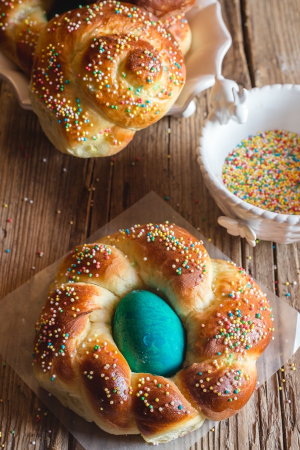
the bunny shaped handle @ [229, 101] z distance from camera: 0.48m
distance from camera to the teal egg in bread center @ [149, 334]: 0.44m
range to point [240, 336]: 0.45m
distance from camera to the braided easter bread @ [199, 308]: 0.46m
